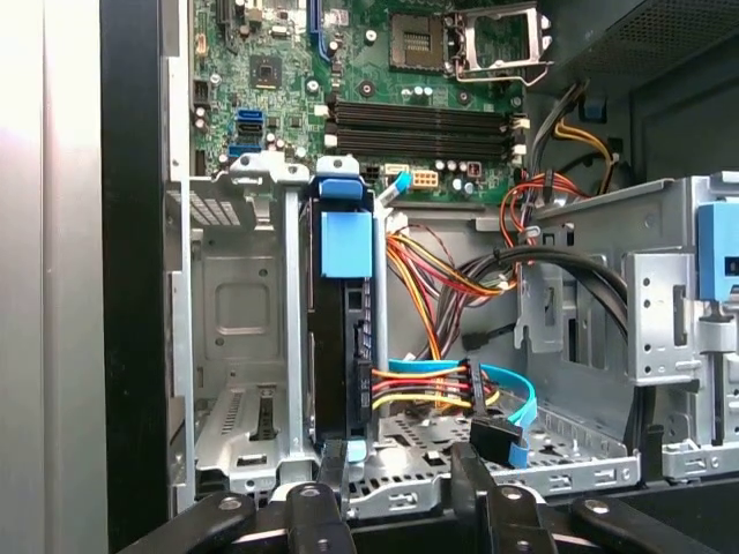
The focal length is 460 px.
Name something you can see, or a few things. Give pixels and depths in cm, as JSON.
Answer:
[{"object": "disk", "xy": [351, 334], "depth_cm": 18.7}]

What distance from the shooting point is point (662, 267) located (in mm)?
207

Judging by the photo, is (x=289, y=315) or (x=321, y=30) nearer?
(x=289, y=315)

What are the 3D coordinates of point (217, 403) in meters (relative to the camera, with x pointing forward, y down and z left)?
(0.274, 0.072, 0.091)

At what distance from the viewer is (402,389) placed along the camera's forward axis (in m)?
0.186

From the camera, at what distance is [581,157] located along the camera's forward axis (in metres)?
0.371

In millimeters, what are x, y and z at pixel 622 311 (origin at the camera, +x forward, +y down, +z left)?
(241, 15, -134)

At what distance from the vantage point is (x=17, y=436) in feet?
0.974

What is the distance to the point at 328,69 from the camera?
32.0cm

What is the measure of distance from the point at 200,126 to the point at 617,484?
302 millimetres

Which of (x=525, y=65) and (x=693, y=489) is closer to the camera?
(x=693, y=489)

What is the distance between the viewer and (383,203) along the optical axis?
0.279 metres

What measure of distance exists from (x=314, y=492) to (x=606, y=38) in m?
0.314

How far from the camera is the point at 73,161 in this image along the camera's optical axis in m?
0.305

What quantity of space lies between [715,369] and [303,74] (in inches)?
11.78

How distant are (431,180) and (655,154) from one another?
188 mm

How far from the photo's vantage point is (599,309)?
27.4 centimetres

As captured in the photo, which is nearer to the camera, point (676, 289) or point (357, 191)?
point (357, 191)
